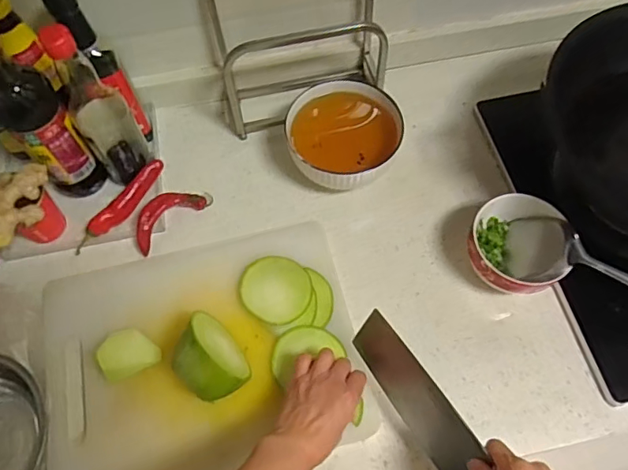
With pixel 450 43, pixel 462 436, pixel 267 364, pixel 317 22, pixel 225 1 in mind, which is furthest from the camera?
pixel 450 43

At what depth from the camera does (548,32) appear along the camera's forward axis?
0.740 m

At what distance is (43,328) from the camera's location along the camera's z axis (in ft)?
2.003

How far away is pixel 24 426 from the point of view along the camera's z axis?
0.569m

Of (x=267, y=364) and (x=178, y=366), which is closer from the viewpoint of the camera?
(x=178, y=366)

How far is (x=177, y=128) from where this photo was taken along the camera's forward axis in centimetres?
75.5

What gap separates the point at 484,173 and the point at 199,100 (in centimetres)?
44.3

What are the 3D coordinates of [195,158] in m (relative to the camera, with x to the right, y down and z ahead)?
(-0.177, -0.115, 0.734)

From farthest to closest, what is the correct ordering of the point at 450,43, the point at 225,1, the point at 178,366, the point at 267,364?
1. the point at 450,43
2. the point at 225,1
3. the point at 267,364
4. the point at 178,366

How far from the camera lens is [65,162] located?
2.107ft

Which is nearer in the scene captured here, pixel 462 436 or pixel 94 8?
pixel 462 436

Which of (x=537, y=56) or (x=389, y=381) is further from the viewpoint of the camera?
(x=537, y=56)

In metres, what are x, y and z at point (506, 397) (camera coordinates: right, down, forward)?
(0.227, 0.192, 0.581)

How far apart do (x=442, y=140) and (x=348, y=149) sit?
146 mm

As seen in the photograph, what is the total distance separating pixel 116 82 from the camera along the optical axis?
634 mm

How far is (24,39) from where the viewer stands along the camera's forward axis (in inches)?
22.52

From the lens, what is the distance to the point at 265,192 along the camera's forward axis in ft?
2.331

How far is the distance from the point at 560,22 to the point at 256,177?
503 millimetres

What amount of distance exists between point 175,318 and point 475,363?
14.81 inches

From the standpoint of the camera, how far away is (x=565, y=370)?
0.593 m

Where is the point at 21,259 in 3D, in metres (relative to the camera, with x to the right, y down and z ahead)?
(-0.401, 0.033, 0.676)

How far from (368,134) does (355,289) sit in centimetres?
22.9

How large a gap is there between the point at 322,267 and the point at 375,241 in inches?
3.28
